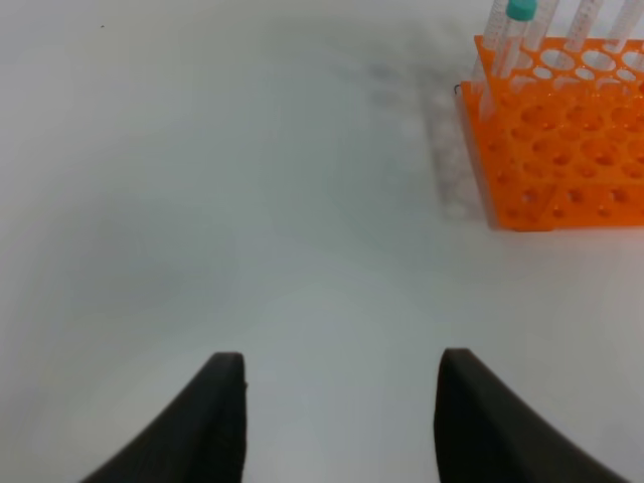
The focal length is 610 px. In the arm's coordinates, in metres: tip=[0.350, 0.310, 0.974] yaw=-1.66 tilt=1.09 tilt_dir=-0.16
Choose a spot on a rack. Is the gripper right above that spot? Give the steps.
Rack: at (564, 142)
Spot straight below the gripper: below the picture
Error right in the picture ≈ 0.167 m
Error up in the picture ≈ 0.244 m
Picture right, in the arm's axes = (cos(yaw), sin(yaw)) = (cos(-1.66), sin(-1.66)) = (-0.089, -0.996)
Picture up, in the arm's axes = (-sin(yaw), cos(yaw)) = (0.996, -0.089)
Move = error right × picture right + error up × picture up = 0.167 × (-0.089, -0.996) + 0.244 × (0.996, -0.089) = (0.228, -0.188) m
Goal = tip + move = (0.350, 0.310) + (0.228, -0.188) = (0.578, 0.122) m
Length of the move = √(0.228² + (-0.188)²) = 0.296 m
Lined up (within 0.02 m)? 0.296 ≥ 0.02, so no
